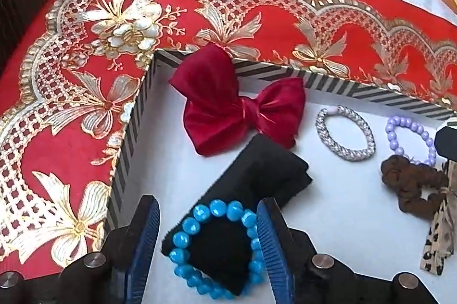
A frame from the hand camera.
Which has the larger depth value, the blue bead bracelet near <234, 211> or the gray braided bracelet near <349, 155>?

The gray braided bracelet

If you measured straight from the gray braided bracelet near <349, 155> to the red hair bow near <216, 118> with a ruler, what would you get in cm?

11.7 centimetres

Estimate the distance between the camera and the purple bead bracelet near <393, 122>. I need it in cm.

25.7 centimetres

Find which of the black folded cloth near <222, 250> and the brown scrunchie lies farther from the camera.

The brown scrunchie

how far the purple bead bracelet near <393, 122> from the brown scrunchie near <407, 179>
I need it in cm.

7.7 centimetres

